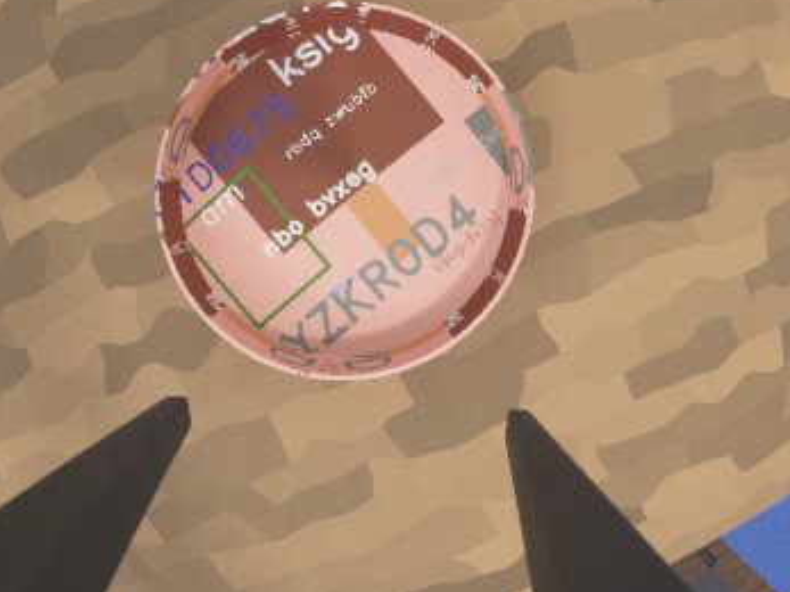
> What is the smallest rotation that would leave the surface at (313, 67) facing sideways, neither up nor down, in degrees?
90
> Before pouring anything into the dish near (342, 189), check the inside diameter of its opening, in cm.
12
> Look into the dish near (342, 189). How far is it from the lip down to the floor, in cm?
2
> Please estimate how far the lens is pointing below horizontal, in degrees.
80
